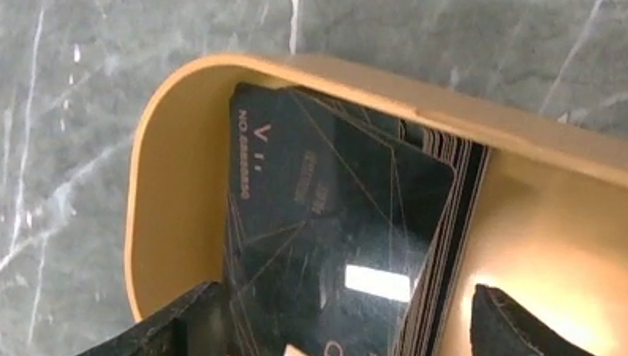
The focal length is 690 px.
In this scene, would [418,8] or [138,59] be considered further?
[138,59]

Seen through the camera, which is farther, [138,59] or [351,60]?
[138,59]

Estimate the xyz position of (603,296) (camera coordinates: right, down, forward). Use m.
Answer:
(0.074, 0.030, 0.168)

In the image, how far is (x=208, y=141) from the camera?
0.20m

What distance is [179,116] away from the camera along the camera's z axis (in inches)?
7.60

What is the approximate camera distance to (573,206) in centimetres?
16.9

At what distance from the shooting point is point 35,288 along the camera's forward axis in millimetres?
316

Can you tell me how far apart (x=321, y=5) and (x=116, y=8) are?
8.8 cm

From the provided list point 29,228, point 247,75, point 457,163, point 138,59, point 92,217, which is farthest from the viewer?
point 29,228

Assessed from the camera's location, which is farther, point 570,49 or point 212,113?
point 212,113

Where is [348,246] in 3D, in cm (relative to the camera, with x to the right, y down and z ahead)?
(0.9, 1.8, 17.8)

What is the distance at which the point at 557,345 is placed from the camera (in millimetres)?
103

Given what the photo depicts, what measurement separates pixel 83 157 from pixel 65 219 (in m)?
0.03

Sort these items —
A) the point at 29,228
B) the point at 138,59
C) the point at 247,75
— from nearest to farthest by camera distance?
1. the point at 247,75
2. the point at 138,59
3. the point at 29,228

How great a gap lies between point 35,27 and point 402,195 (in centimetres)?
18.5

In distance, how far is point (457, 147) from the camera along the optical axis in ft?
0.53

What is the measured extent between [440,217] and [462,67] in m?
0.04

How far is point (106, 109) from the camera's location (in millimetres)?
267

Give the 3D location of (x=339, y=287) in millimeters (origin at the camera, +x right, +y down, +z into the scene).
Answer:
(7, 29, 182)

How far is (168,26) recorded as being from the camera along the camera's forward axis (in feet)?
0.79

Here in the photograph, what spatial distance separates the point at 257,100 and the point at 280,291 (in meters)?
0.05

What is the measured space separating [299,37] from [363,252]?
2.85 inches

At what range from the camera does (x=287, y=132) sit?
0.18 metres
